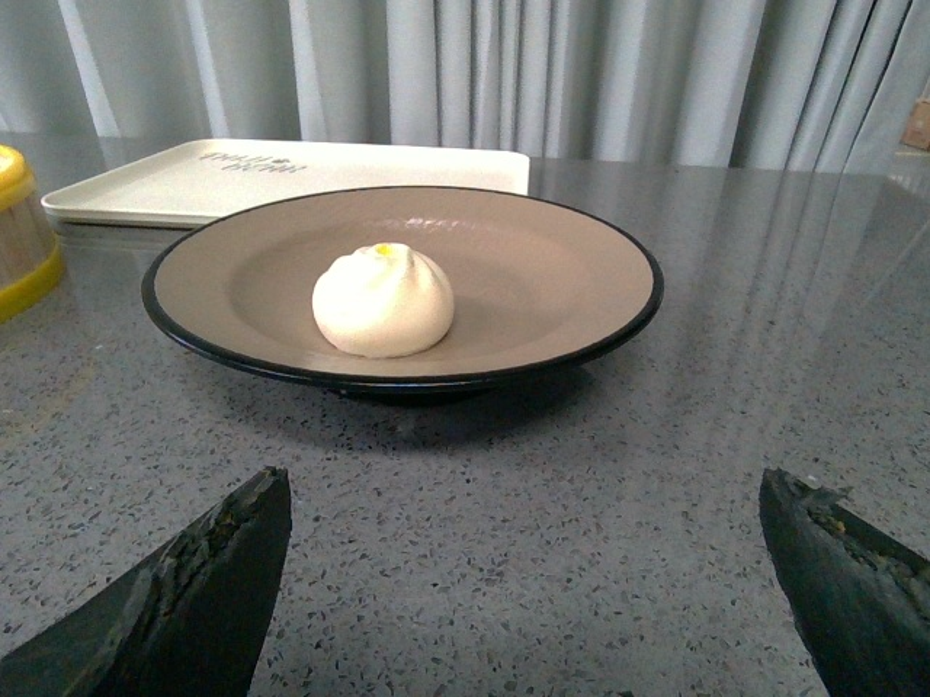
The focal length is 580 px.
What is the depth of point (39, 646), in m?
0.060
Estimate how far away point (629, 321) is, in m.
0.209
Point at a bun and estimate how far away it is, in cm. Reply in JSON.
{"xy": [384, 301], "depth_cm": 21.8}
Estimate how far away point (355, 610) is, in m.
0.160
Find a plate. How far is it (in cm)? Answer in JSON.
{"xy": [552, 276], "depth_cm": 29.1}
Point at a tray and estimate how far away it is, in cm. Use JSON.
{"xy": [176, 182], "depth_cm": 56.3}
